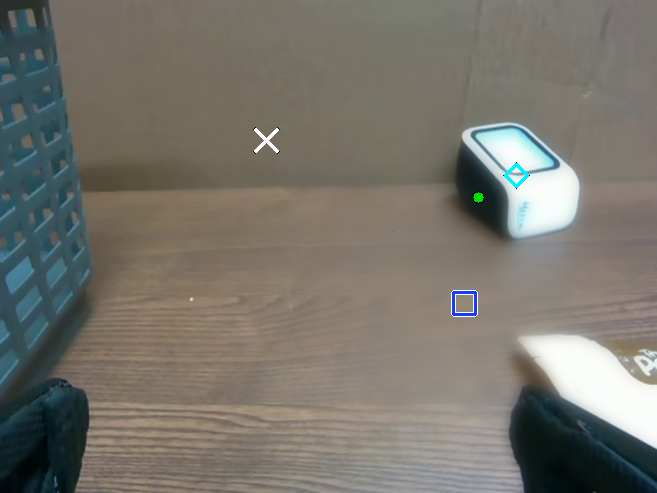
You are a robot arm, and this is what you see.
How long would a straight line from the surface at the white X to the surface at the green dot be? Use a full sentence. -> The distance of the surface at the white X from the surface at the green dot is about 0.283 m.
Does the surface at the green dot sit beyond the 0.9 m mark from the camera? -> nope
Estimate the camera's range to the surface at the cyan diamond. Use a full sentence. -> Looking through the camera, the surface at the cyan diamond is about 0.467 m away.
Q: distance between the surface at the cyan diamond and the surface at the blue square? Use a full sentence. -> The actual distance between the surface at the cyan diamond and the surface at the blue square is close to 0.158 m.
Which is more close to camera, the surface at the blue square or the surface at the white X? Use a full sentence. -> For the surface at the blue square versus the surface at the white X, closer to the camera is the surface at the blue square.
